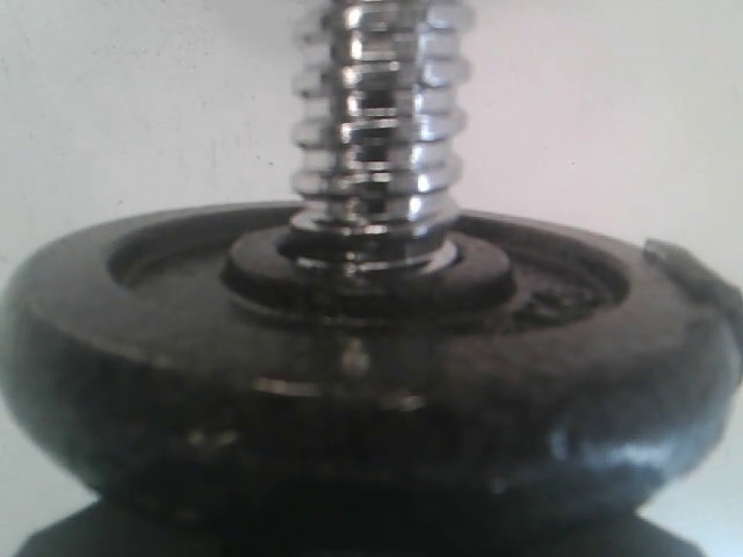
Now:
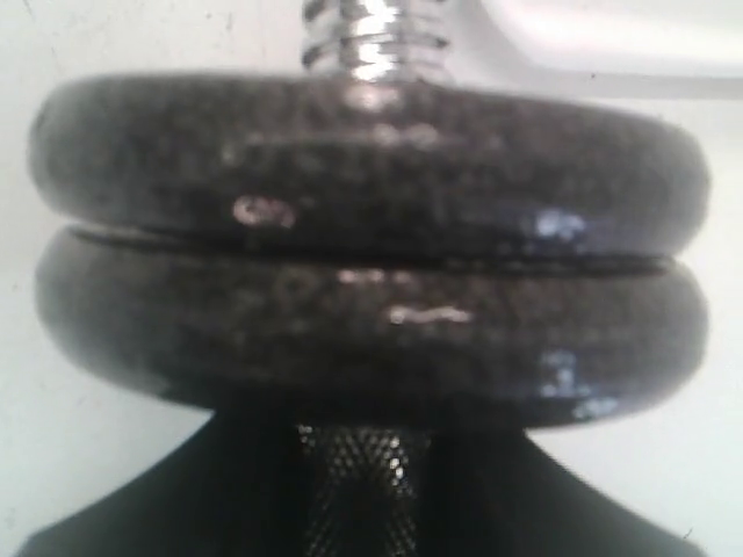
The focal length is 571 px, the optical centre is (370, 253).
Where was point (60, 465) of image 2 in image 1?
out of view
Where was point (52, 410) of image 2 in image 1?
out of view
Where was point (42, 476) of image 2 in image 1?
out of view
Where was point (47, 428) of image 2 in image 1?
out of view
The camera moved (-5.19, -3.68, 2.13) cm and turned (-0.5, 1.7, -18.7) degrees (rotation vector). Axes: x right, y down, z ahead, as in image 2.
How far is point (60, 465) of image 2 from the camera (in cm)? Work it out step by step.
Match in image 1: out of view, so can't triangulate
Depth by eye ≈ 11.7 cm
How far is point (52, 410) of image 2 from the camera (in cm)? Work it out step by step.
Match in image 1: out of view, so can't triangulate
Depth by eye ≈ 11.7 cm
